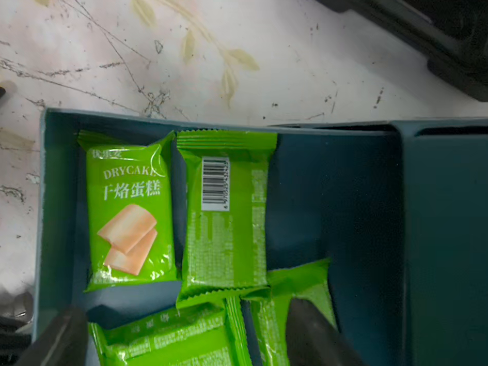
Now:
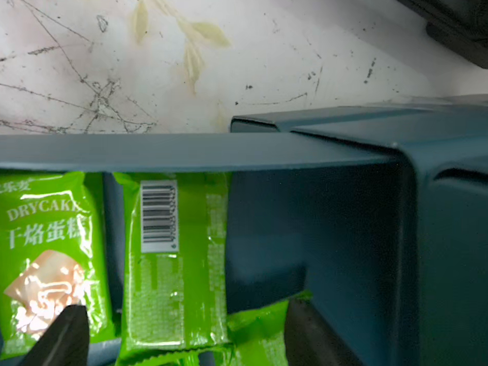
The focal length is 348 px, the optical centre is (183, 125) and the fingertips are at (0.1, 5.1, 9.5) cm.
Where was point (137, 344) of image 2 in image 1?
[195, 282]
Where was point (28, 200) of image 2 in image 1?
[119, 163]
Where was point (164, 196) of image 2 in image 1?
[219, 168]
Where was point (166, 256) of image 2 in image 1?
[220, 214]
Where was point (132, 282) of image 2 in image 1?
[194, 232]
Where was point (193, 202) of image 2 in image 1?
[242, 175]
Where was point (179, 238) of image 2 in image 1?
[229, 201]
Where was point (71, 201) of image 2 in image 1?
[149, 167]
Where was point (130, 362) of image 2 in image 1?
[190, 295]
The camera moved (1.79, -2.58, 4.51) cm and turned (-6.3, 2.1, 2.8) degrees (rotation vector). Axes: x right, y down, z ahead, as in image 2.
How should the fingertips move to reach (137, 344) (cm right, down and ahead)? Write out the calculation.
Same point in image 1: (195, 282)
Lens distortion: small
With the camera's turn undone = (195, 282) rotated by (6.3, -2.1, -2.8) degrees = (188, 237)
Disparity in y = 237 - 344 = -107 px
Pixels from centre = 237 - 125 = 112 px
Depth = (focal length × move down - pixels from centre × move ahead) / disparity = (348 × (-2.58) - 112 × 4.51) / (-107) = (-897.84 - 505.12) / (-107) = -1402.96 / (-107) = 13.1 cm
Right of the camera ≈ -1.8 cm
Down from the camera ≈ 7.7 cm
Offset = (right, down, depth) - fingertips = (-1.8, 7.7, 13.1) - (0.1, 5.1, 9.5) = (-1.9, 2.6, 3.6) cm
Between the fingers? no
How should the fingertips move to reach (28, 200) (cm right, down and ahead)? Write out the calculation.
Same point in image 1: (119, 163)
Lens distortion: small
With the camera's turn undone = (119, 163) rotated by (6.3, -2.1, -2.8) degrees = (107, 128)
Disparity in x = 107 - 28 = 79 px
Pixels from centre = 107 - 183 = -76 px
Depth = (focal length × move right - pixels from centre × move ahead) / disparity = (348 × 1.79 - (-76) × 4.51) / 79 = (622.92 - (-342.76)) / 79 = 965.68 / 79 = 12.2 cm
Right of the camera ≈ -5.4 cm
Down from the camera ≈ 2.4 cm
Offset = (right, down, depth) - fingertips = (-5.4, 2.4, 12.2) - (0.1, 5.1, 9.5) = (-5.5, -2.7, 2.7) cm
Between the fingers? no
